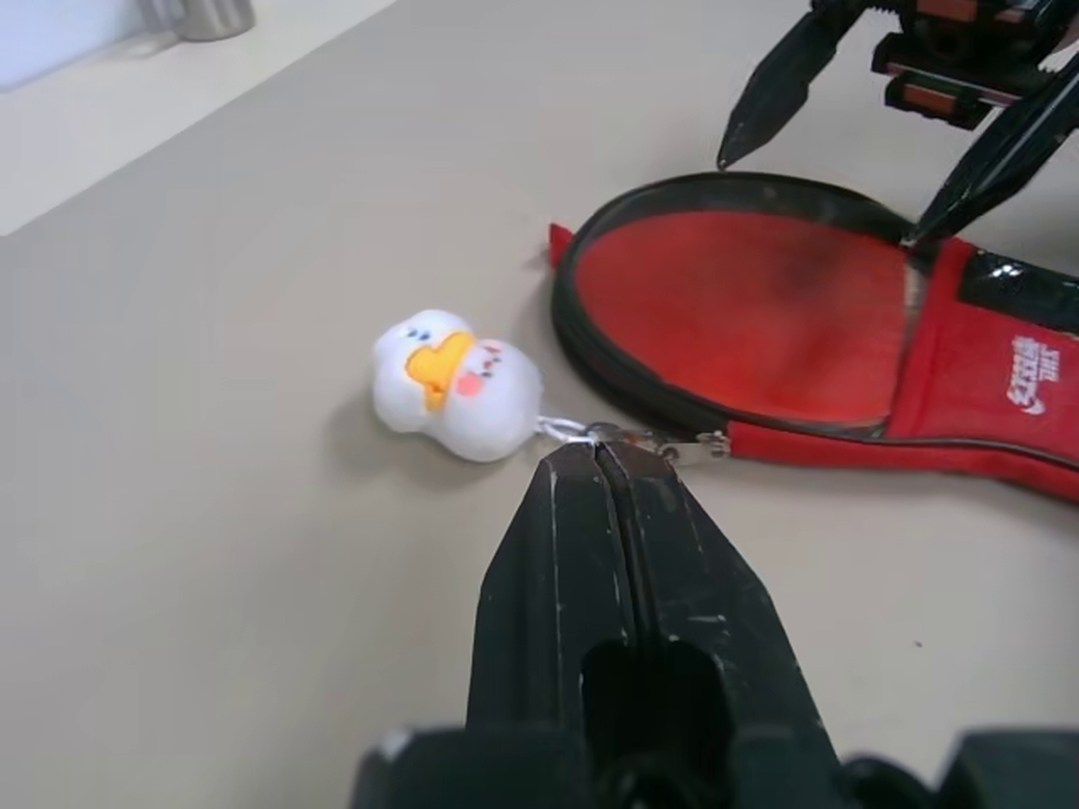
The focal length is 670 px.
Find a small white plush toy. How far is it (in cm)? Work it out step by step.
Pixel: (450, 386)
Opposite edges: (374, 353), (537, 417)
Apparent size = sqrt((537 - 374)**2 + (417 - 353)**2) = 175 px
Real size ~ 6.4 cm
Distance = focal length * real size / apparent size = 670 * 6.4 / 175 = 24.5 cm
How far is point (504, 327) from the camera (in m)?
0.308
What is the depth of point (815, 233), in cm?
32.1
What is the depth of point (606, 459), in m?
0.086
